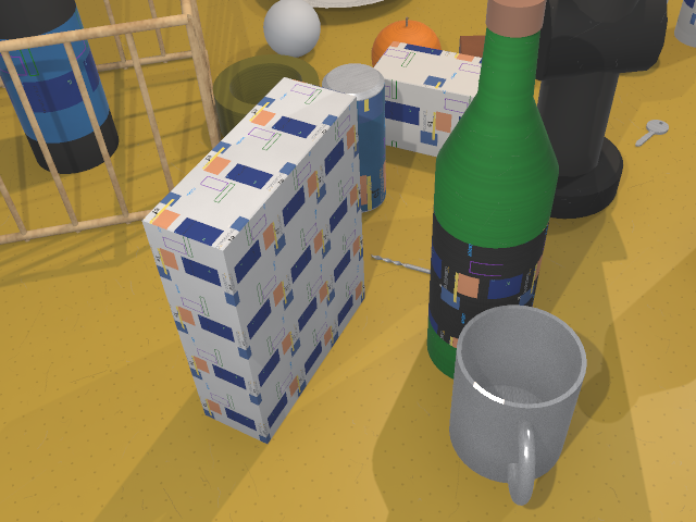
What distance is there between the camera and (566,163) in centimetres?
69.6

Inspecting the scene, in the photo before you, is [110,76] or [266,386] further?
[110,76]

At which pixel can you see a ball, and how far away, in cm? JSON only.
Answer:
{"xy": [291, 27], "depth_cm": 87.7}

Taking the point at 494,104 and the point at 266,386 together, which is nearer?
the point at 494,104

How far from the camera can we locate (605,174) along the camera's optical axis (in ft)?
2.314

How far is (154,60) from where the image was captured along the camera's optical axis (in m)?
0.925

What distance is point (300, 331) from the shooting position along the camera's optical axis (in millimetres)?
557

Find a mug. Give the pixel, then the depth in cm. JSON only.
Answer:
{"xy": [517, 372], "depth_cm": 57.7}

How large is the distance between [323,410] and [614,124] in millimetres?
449

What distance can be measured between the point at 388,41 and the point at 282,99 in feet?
1.128

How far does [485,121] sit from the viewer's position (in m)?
0.447

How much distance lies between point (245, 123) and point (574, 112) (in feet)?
0.994

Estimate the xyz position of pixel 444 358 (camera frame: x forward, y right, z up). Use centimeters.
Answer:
(59.3, 7.3, -7.4)

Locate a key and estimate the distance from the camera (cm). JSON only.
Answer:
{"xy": [653, 129], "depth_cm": 79.7}

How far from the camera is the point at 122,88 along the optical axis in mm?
899

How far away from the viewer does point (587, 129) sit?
2.193 ft

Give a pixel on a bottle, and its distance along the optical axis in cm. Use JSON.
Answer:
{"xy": [492, 186], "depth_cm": 45.9}

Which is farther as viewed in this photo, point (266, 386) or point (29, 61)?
point (29, 61)

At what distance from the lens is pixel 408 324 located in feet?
2.104

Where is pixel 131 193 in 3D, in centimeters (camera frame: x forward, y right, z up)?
(77.1, -21.6, 6.8)

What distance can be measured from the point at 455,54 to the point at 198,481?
470 millimetres
